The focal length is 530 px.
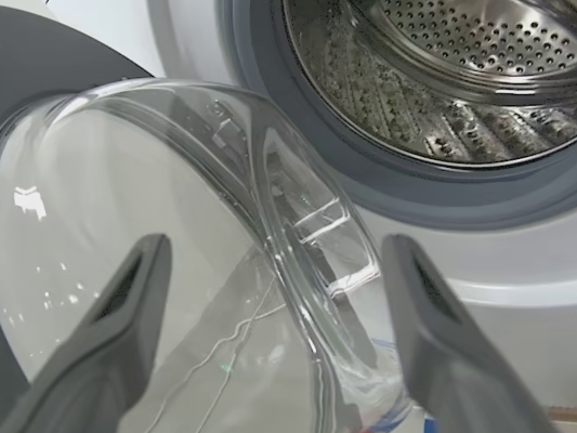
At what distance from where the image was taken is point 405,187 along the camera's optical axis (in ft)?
1.750

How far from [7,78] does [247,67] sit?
0.799ft

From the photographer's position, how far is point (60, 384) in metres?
0.075

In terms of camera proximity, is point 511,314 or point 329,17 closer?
point 511,314

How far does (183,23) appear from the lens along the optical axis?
0.491m

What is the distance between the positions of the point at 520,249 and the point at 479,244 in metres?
0.036

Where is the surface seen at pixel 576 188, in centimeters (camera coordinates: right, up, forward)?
(21.6, 2.1, 41.0)

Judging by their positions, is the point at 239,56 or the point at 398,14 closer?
the point at 239,56

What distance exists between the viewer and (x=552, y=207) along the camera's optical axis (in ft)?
1.416

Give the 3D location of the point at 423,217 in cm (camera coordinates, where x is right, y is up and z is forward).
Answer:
(12.7, 0.0, 51.2)

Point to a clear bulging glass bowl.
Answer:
[184,303]

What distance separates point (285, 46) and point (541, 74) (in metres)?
0.408

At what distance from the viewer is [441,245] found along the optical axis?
0.521 m

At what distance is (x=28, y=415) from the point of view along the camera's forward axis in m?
0.070

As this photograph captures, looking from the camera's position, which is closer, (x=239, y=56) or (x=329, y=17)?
(x=239, y=56)

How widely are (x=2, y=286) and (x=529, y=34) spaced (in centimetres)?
71.1

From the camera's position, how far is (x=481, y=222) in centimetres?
48.1

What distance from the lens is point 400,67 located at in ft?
2.602
